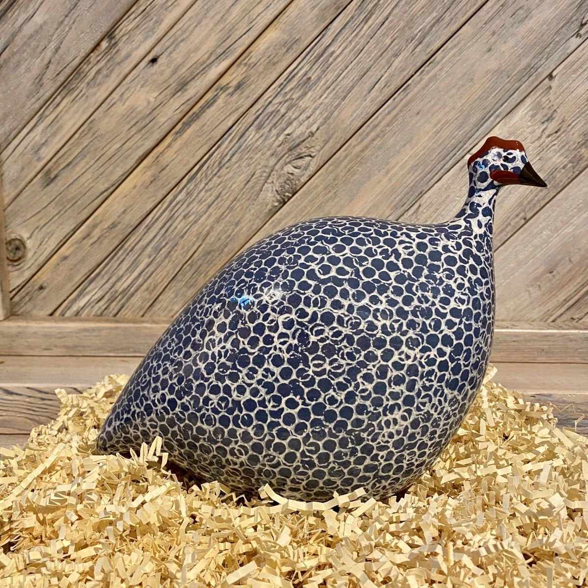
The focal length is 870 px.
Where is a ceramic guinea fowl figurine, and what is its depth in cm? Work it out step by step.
Location: (330, 352)
Endpoints: (100, 451), (541, 183)
Size in the image = √((541 - 100)² + (451 - 183)²) = 516 px
Real size ≈ 28.0 cm
Depth = focal length × real size / size in the image = 870 × 28.0 / 516 = 47.2 cm
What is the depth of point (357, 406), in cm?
45.9
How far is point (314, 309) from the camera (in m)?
0.466
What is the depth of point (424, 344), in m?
0.464
